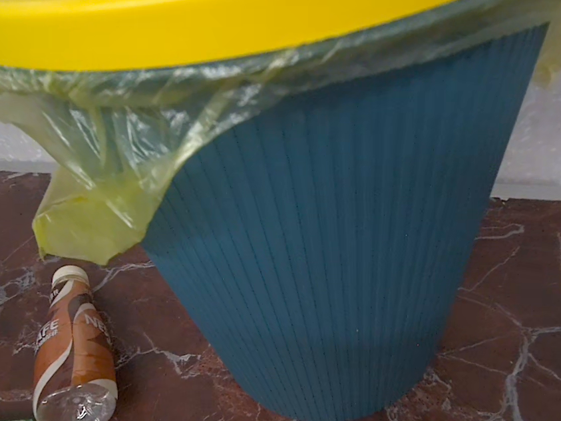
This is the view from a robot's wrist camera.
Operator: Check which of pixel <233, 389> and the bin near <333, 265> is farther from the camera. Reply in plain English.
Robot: The farther one is pixel <233, 389>.
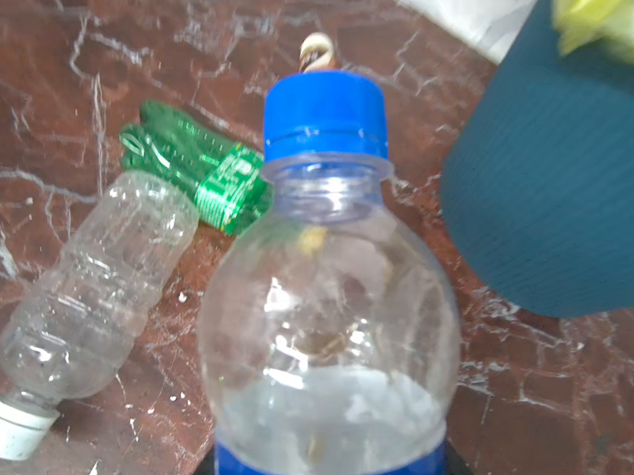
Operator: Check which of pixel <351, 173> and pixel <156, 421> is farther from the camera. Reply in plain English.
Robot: The farther one is pixel <156, 421>.
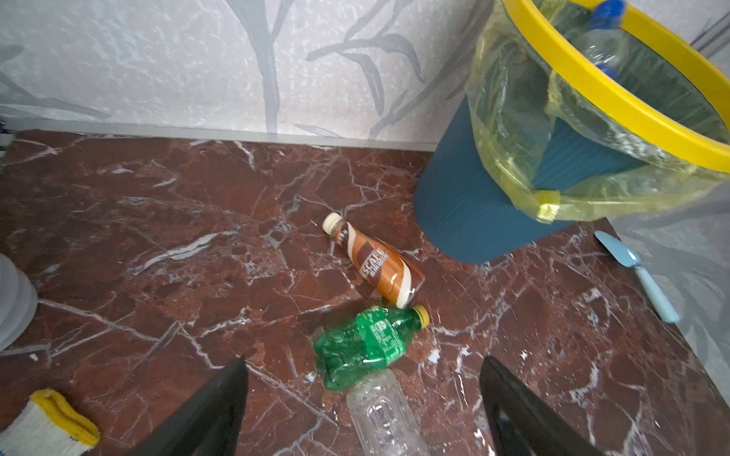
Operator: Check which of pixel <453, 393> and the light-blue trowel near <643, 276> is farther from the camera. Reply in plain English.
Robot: The farther one is the light-blue trowel near <643, 276>.
